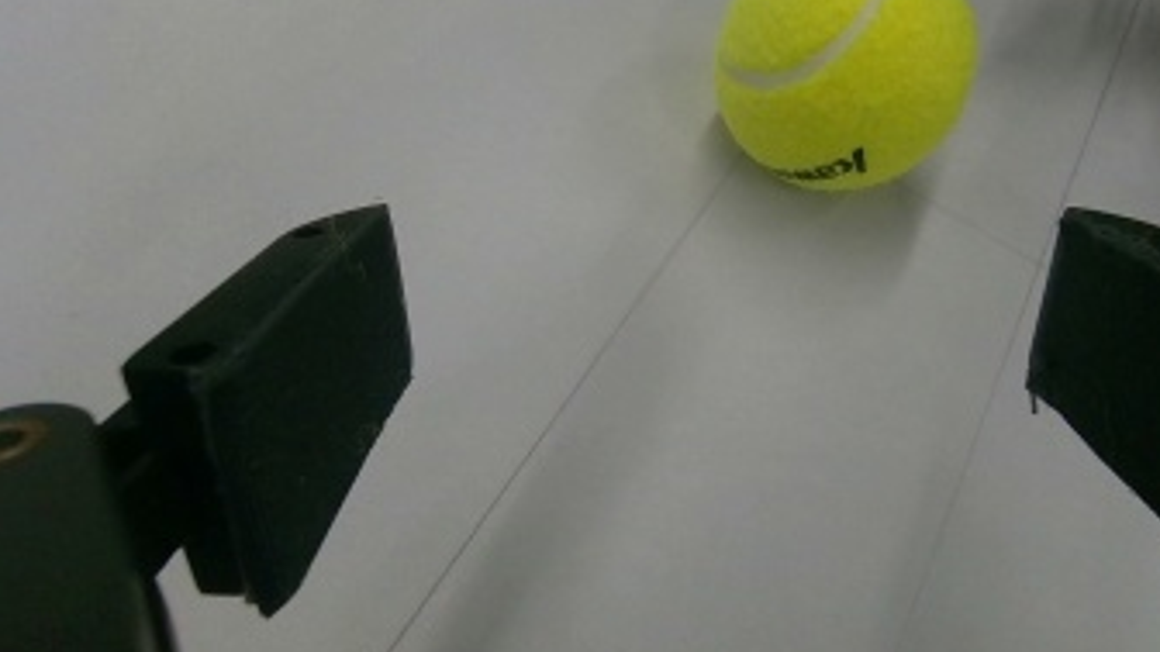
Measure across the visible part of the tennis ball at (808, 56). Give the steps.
Real span ≈ 6.1 cm
Edge pixels: (719, 56), (975, 56)
Apparent span = 975 − 719 = 256 px
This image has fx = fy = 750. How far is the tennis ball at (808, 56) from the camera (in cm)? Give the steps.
Distance from the camera = focal length × real span ÷ apparent span = 750 × 6.1 ÷ 256 = 17.9 cm
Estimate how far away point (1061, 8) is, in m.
0.287
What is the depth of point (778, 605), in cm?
16.3
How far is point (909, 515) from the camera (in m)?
0.179
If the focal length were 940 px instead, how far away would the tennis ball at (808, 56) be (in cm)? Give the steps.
Distance from the camera = focal length × real span ÷ apparent span = 940 × 6.1 ÷ 256 = 22.4 cm
